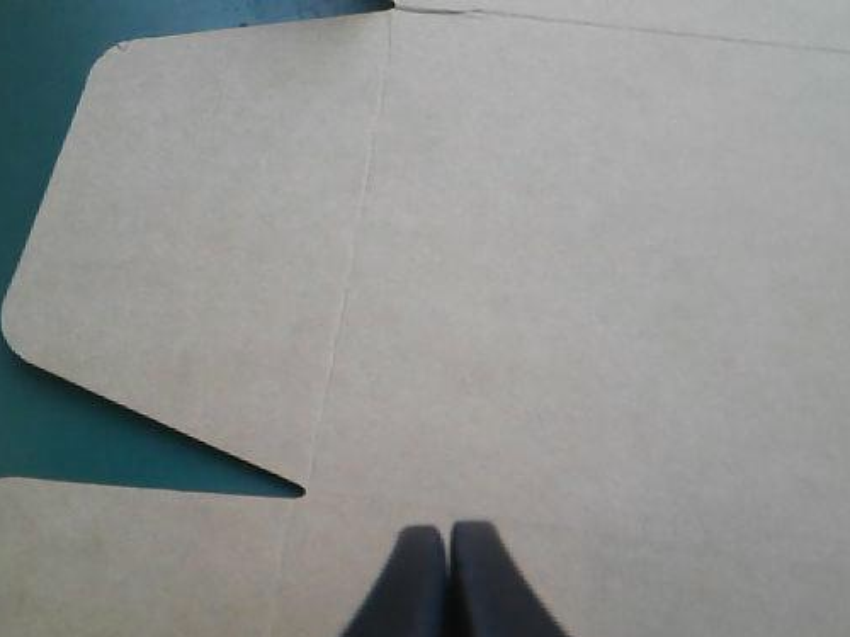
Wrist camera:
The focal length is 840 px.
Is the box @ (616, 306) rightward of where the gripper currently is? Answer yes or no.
yes
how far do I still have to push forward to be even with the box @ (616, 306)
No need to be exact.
6 in along the approach axis.
